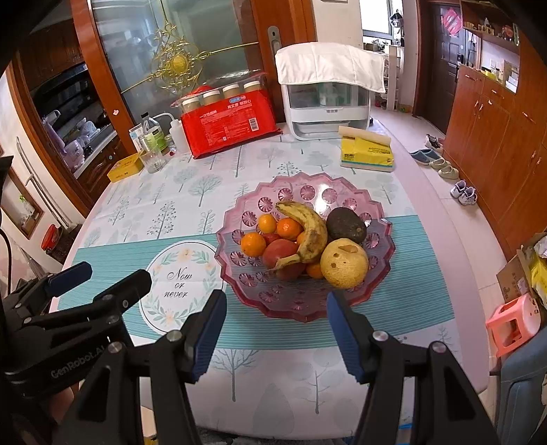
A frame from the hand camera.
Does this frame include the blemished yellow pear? yep
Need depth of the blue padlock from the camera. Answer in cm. I can't answer that: there isn't a blue padlock in the photo.
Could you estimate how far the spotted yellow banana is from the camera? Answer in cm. 30.7 centimetres
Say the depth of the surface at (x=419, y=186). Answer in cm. 43.7 centimetres
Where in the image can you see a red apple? (x=281, y=254)
